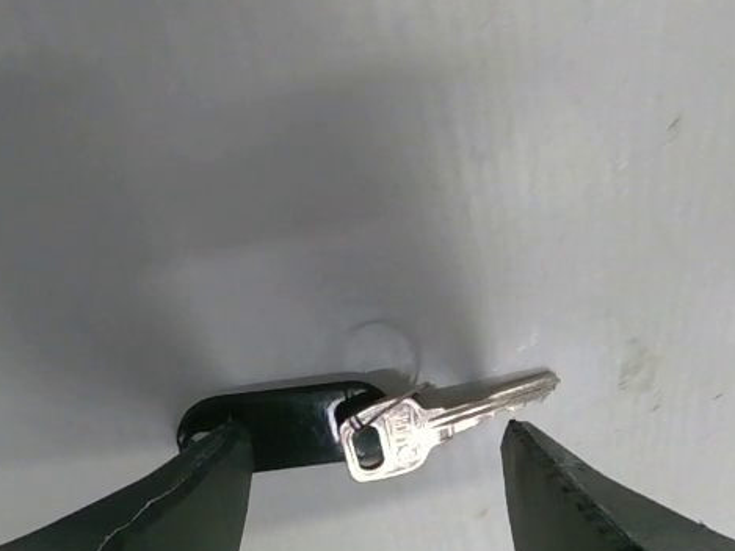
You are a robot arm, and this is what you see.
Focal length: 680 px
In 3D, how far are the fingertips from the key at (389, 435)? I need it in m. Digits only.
0.004

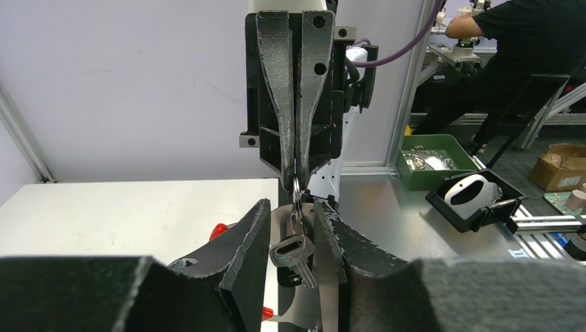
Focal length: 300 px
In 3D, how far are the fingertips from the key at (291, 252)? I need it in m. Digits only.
0.034

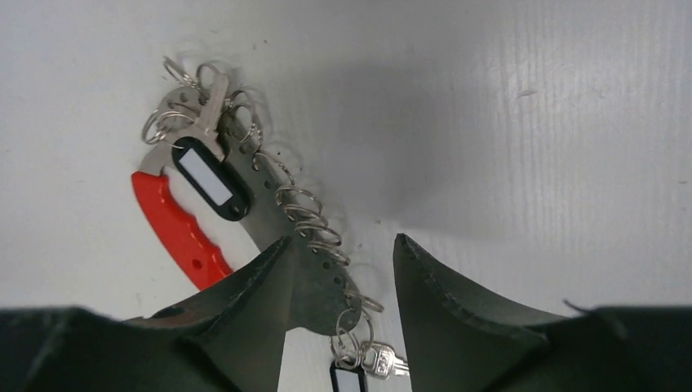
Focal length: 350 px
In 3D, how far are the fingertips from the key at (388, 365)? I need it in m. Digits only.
0.092

